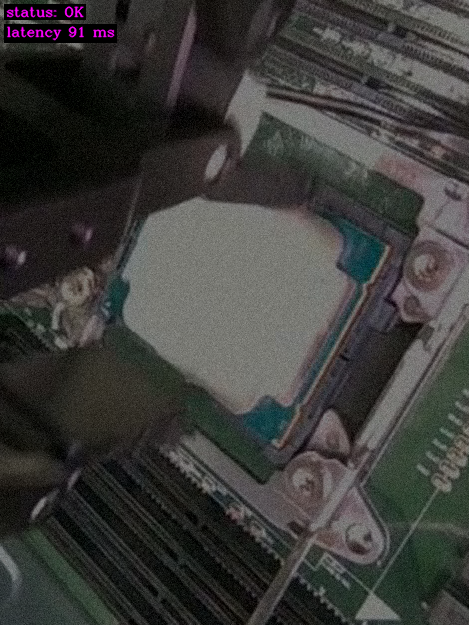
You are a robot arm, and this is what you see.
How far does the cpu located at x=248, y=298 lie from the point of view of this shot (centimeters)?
15.6 cm
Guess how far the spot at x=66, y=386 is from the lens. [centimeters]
12.8 cm
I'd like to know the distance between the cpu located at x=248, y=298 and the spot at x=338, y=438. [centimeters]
3.1 cm
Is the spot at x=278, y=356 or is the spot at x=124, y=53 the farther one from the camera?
The spot at x=278, y=356
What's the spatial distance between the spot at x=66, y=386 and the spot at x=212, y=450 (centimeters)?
5.1 cm
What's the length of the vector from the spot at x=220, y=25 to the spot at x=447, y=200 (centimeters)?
6.2 cm
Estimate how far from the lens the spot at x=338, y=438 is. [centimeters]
15.5 cm
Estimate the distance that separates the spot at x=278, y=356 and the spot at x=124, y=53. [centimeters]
7.3 cm
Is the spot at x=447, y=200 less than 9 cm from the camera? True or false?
False
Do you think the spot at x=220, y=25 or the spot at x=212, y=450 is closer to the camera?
The spot at x=220, y=25
